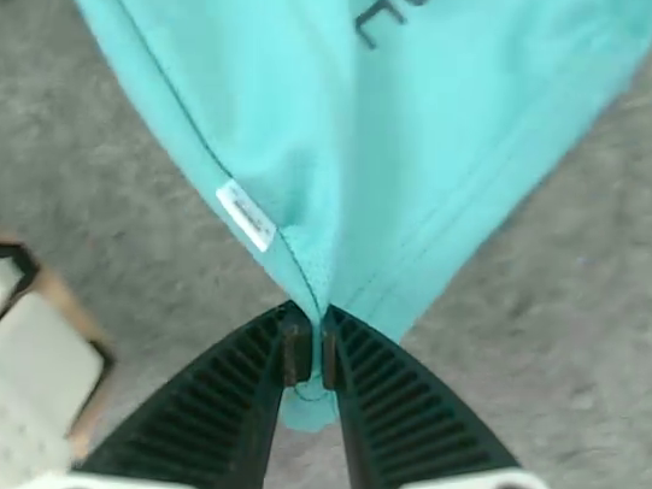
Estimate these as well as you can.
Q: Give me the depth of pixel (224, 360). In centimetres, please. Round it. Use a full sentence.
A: The distance between the lens and pixel (224, 360) is 11 centimetres.
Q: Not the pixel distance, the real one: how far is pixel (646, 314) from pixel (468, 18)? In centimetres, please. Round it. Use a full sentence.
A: Pixel (468, 18) lies at a distance from pixel (646, 314) of about 18 centimetres.
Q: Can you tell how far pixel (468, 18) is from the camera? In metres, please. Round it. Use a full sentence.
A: From where the picture was taken, pixel (468, 18) is about 0.20 metres away.
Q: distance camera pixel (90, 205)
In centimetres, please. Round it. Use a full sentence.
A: Pixel (90, 205) is at a depth of 23 centimetres.
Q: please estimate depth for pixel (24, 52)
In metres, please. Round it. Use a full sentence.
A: The camera is separated from pixel (24, 52) by 0.20 metres.
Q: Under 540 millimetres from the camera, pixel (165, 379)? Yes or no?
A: yes
